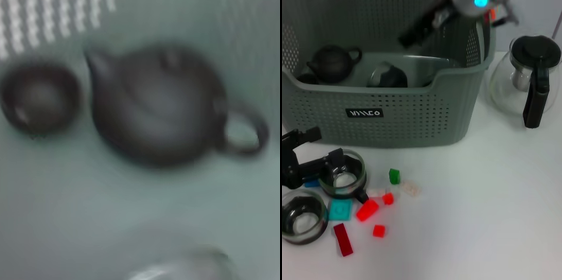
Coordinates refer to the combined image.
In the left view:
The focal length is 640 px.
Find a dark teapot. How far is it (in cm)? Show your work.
Pixel: (158, 105)
Edge pixels: (173, 44), (182, 162)
Apparent size = √((182 − 173)² + (162 − 44)²) = 118 px
True size ≈ 6.7 cm
Distance = focal length × true size / apparent size = 640 × 6.7 / 118 = 36.3 cm
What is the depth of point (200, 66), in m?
0.365
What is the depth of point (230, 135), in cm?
39.6
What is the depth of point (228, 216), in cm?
36.7
